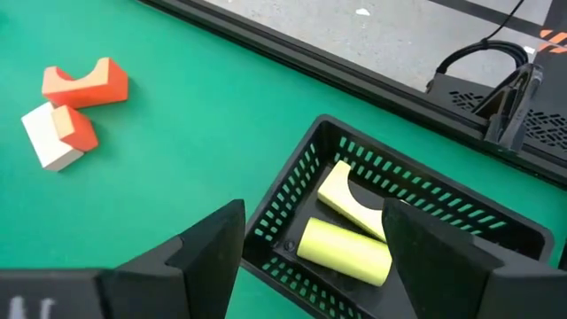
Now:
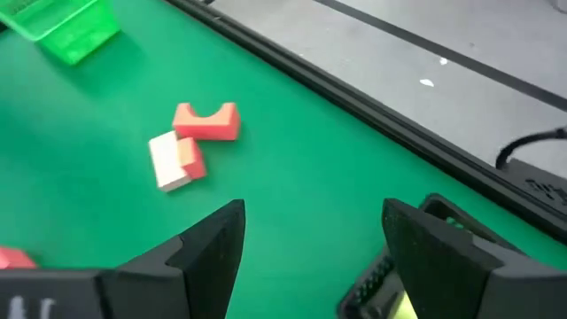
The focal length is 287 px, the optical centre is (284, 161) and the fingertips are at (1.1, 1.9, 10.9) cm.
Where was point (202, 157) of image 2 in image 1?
[89, 125]
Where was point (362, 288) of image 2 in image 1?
[269, 218]
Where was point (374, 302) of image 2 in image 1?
[287, 237]
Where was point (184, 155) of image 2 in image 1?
[61, 126]
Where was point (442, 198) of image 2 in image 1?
[333, 118]
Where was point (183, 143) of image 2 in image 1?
[58, 113]
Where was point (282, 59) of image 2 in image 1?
[166, 0]
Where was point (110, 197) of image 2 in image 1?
out of view
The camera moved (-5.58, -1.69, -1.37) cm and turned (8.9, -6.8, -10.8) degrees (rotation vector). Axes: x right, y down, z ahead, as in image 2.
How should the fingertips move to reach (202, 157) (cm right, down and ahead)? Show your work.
In image 1: (89, 125)
Lens distortion: small
With the camera's turn undone = (89, 125) rotated by (-8.9, 6.8, 10.8) degrees = (143, 141)
Disparity in x = 143 − 202 = -59 px
Pixels from centre = 143 − 284 = -141 px
Depth = (focal length × move right − pixels from centre × move ahead) ÷ disparity = (287 × (-5.58) − (-141) × (-1.37)) ÷ (-59) = (-1601.46 − 193.17) ÷ (-59) = -1794.63 ÷ (-59) = 30.4 cm
Right of the camera = (x − centre x) × depth ÷ focal length = (202 − 284) × 30.4 ÷ 287 = -8.7 cm
Down from the camera = (y − centre y) × depth ÷ focal length = (157 − 161) × 30.4 ÷ 287 = -0.4 cm
Offset = (right, down, depth) − fingertips = (-8.7, -0.4, 30.4) − (1.1, 1.9, 10.9) = (-9.8, -2.3, 19.5) cm
If I closed now, would that point be between the fingertips? no
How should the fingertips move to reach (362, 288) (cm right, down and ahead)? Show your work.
In image 1: (269, 218)
Lens distortion: small
With the camera's turn undone = (269, 218) rotated by (-8.9, 6.8, 10.8) degrees = (288, 265)
Disparity in x = 288 − 362 = -74 px
Pixels from centre = 288 − 284 = 4 px
Depth = (focal length × move right − pixels from centre × move ahead) ÷ disparity = (287 × (-5.58) − 4 × (-1.37)) ÷ (-74) = (-1601.46 − (-5.48)) ÷ (-74) = -1595.98 ÷ (-74) = 21.6 cm
Right of the camera = (x − centre x) × depth ÷ focal length = (362 − 284) × 21.6 ÷ 287 = 5.9 cm
Down from the camera = (y − centre y) × depth ÷ focal length = (288 − 161) × 21.6 ÷ 287 = 9.6 cm
Offset = (right, down, depth) − fingertips = (5.9, 9.6, 21.6) − (1.1, 1.9, 10.9) = (4.8, 7.7, 10.7) cm
If I closed now, would that point be between the fingertips? no
